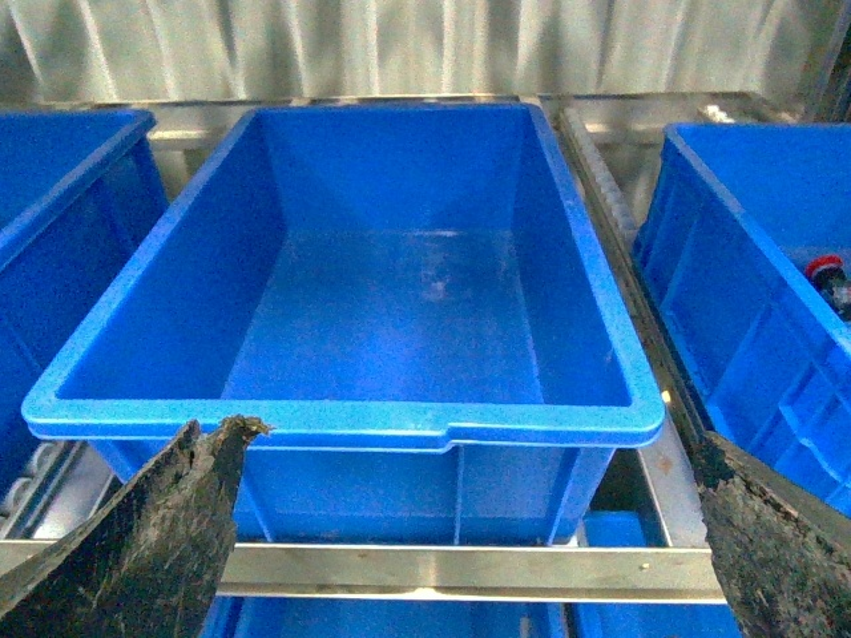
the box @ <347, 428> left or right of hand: Left
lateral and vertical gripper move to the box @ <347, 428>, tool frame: Left by 4.9 cm; down by 11.2 cm
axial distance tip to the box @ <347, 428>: 13.3 cm
